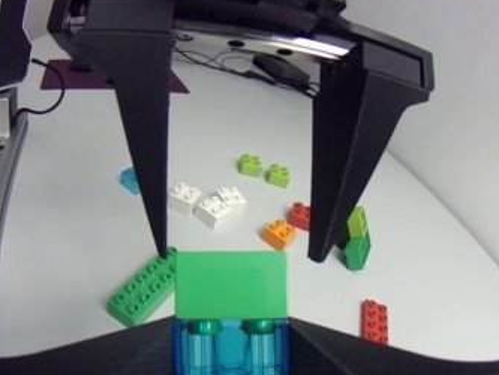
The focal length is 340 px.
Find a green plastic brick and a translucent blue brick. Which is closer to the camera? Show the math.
Green plastic brick: at (141, 294), depth ~ 28.3 cm
Translucent blue brick: at (228, 350), depth ~ 8.9 cm
Compare the depths: 8.9 < 28.3
Answer: translucent blue brick
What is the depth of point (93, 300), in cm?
28.8
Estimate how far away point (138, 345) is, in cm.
6.9
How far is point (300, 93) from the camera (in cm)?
105.8
